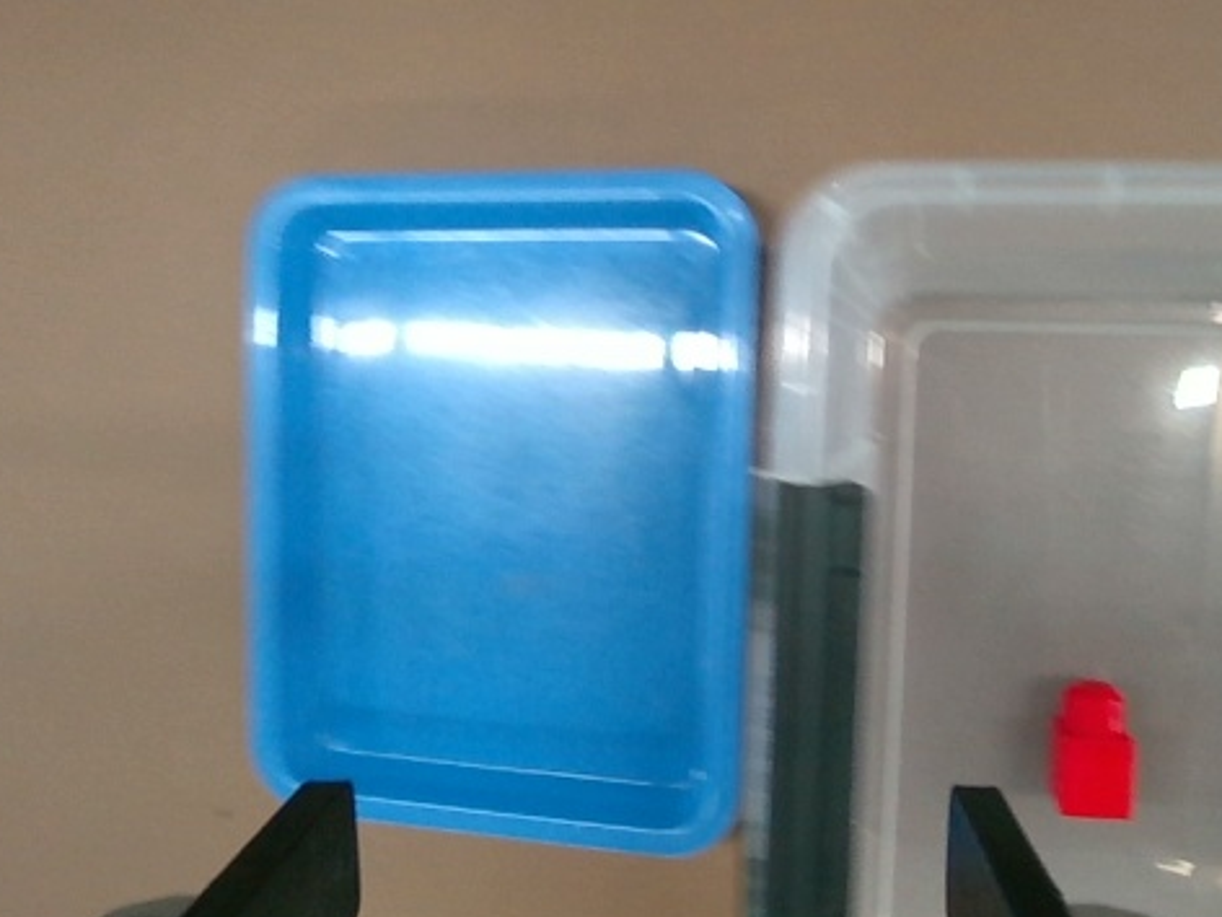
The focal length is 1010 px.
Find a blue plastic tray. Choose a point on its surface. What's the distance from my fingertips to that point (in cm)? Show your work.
Where the fingertips would meet: pixel (651, 844), depth ≈ 16.4 cm
Blue plastic tray: pixel (503, 374), depth ≈ 52.0 cm
Forward = object depth − fingertip depth = 52.0 − 16.4 = 35.6 cm
Right of the fingertips ≈ -9.9 cm
Down from the fingertips ≈ -10.9 cm
Distance = √(forward² + right² + down²) = √(35.6² + (-9.9)² + (-10.9)²) = 38.5 cm
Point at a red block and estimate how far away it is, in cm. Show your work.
Position in the image: (1096, 752)
Edge pixels: (1093, 682), (1093, 817)
Apparent size = 817 − 682 = 135 px
True size ≈ 5.9 cm
Depth = focal length × true size / apparent size = 1010 × 5.9 / 135 = 44.1 cm
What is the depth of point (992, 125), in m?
0.467
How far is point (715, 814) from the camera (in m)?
0.488
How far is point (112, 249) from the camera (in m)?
0.556
